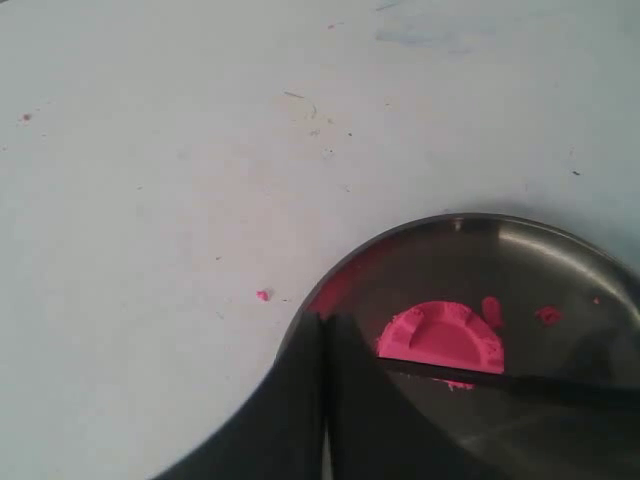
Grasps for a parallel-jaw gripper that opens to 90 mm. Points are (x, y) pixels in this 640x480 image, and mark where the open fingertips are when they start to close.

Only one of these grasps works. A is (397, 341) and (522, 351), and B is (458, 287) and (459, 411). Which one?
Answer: B

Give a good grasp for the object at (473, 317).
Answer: [[435, 292], [444, 402]]

